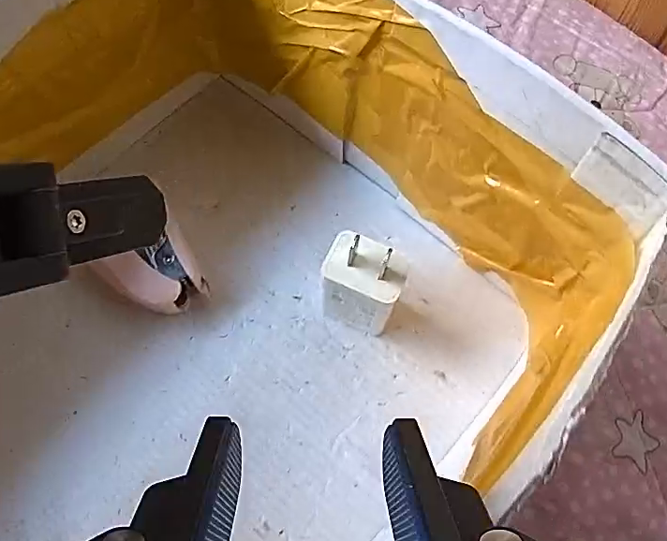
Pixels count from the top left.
The camera's distance to the spot at pixel [412, 489] comes out to 9 cm.
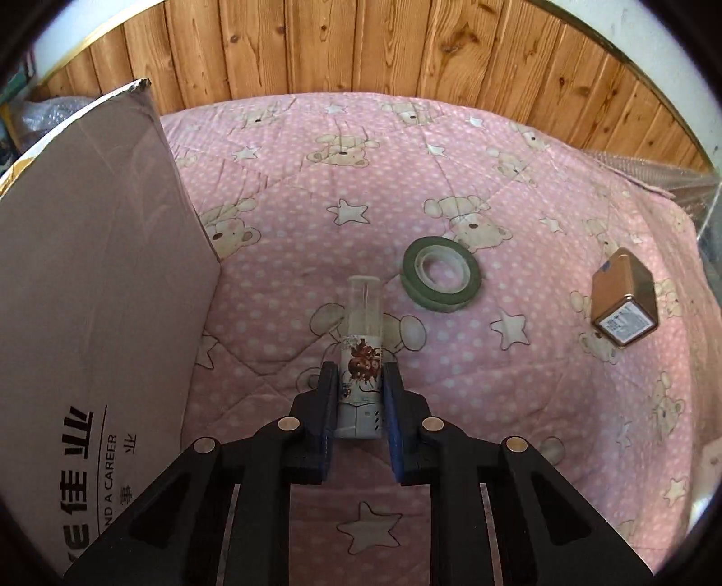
The camera's distance to the spot at pixel [326, 339] comes out to 14 cm.
